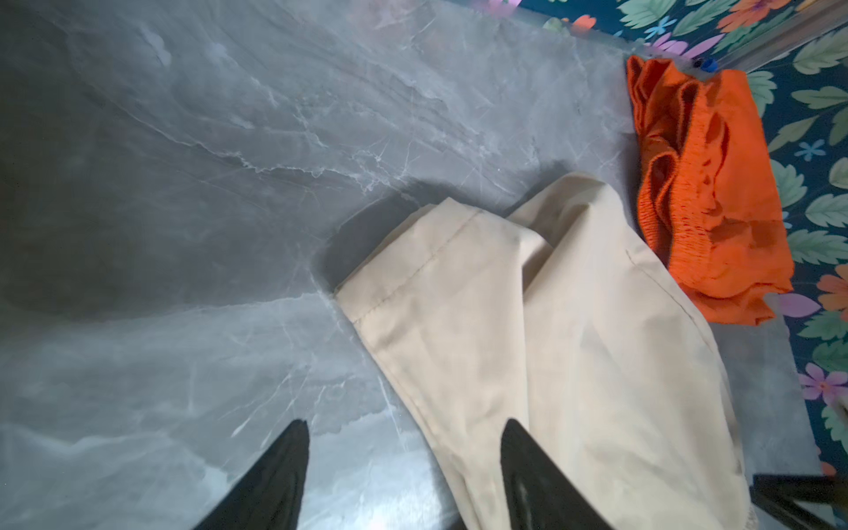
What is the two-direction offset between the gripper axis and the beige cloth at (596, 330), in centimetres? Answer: 17.1 cm right, 7.6 cm down
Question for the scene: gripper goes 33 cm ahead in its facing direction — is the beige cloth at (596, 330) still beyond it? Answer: nope
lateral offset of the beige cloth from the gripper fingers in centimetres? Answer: 17.1 cm right
